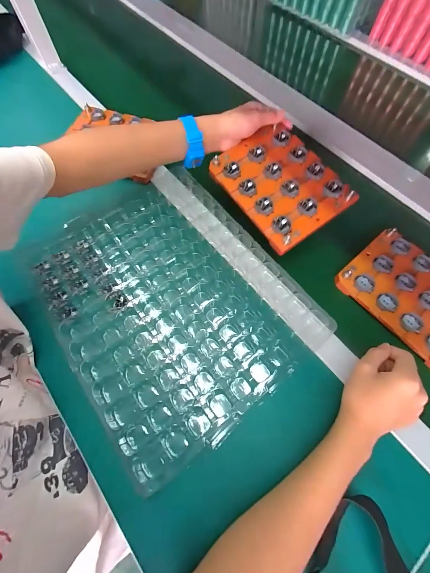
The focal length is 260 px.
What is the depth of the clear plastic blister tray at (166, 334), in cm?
36.3
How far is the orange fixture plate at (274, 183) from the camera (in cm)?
39.8
